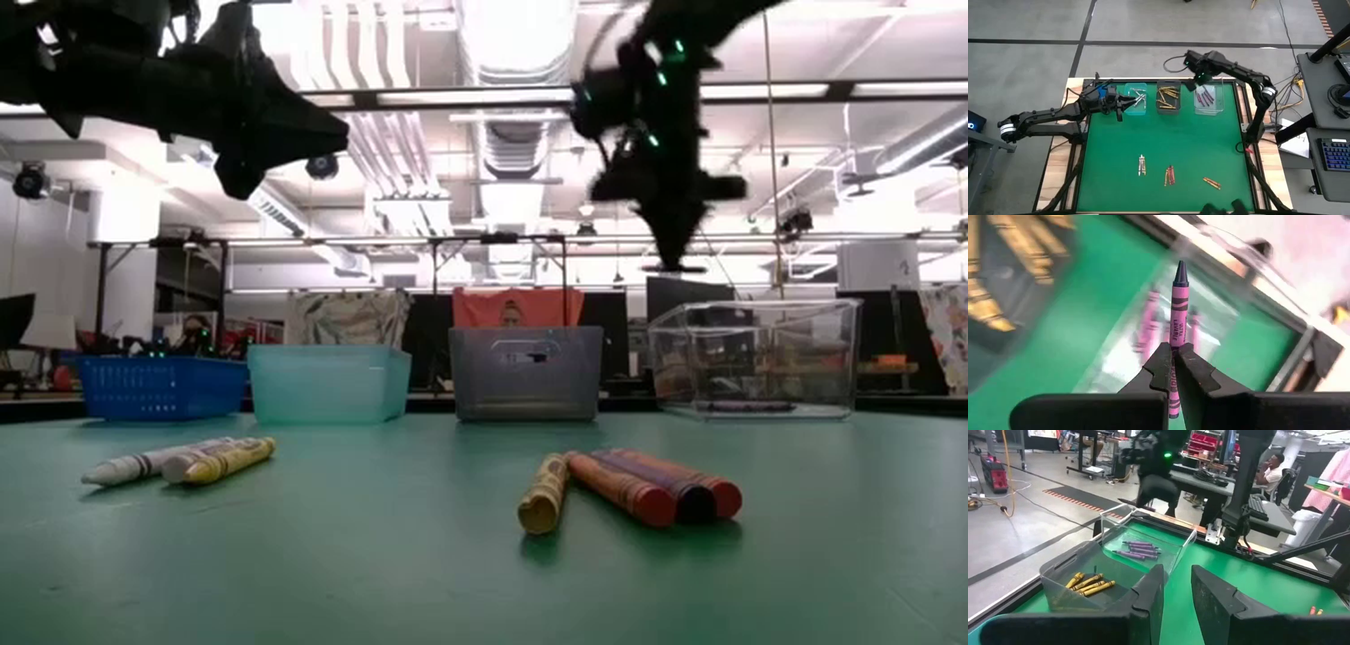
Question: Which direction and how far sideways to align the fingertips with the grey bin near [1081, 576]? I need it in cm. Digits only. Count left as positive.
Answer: +18.2

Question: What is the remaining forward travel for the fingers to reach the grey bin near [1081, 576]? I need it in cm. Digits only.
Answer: 26.6

